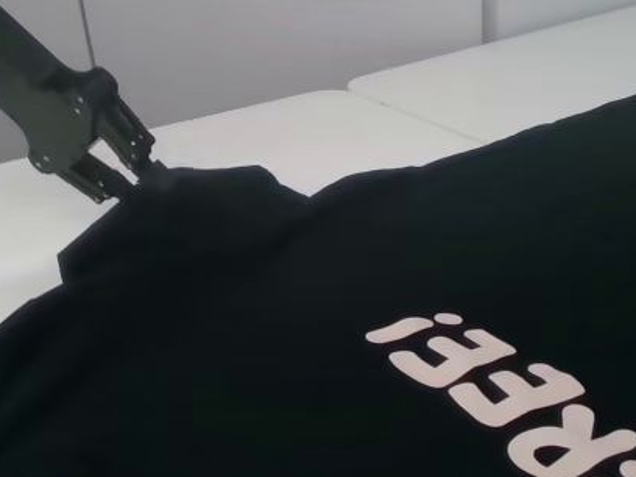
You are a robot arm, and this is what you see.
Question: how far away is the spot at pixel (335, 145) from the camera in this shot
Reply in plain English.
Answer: Measured from the camera, the spot at pixel (335, 145) is 739 millimeters away.

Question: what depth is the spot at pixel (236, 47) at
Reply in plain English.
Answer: The distance between the lens and the spot at pixel (236, 47) is 857 millimeters.

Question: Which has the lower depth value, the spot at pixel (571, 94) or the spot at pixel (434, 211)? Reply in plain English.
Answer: In the comparison between the spot at pixel (571, 94) and the spot at pixel (434, 211), the closer to the camera is the spot at pixel (434, 211).

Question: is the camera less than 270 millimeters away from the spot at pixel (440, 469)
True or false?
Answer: False

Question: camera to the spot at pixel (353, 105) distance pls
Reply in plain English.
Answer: The image puts the spot at pixel (353, 105) at a depth of 831 millimeters.

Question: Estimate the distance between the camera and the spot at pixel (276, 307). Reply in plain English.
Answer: In this image, the depth of the spot at pixel (276, 307) is roughly 495 millimeters.

